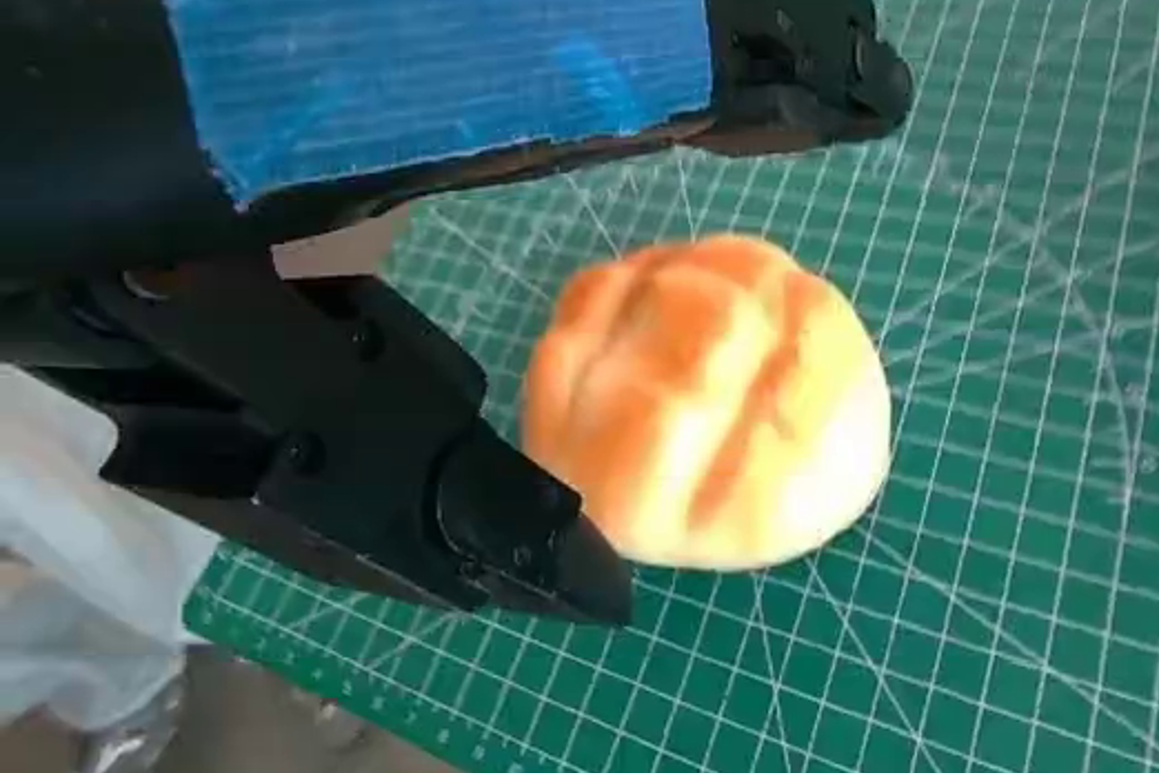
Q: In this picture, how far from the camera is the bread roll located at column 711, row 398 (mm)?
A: 167 mm.
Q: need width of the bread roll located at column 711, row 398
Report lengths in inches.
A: 3.0 in.
